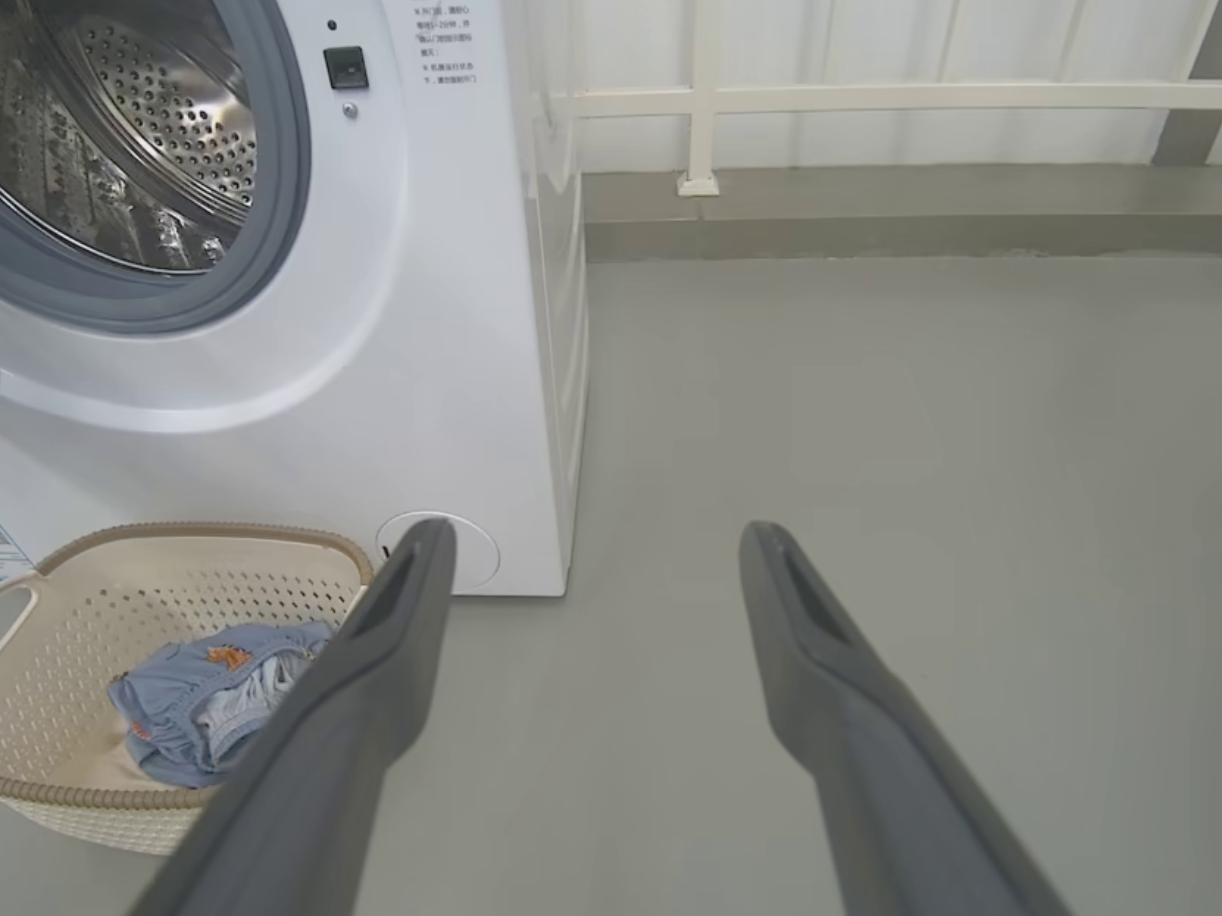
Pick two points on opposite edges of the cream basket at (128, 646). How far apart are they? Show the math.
Physical size ≈ 22.2 cm
Opposite edges: (10, 806), (219, 524)
Size in the image = √((219 − 10)² + (806 − 524)²) = 351 px
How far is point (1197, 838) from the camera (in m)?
0.453
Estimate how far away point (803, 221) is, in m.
1.113
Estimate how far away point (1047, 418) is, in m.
0.788
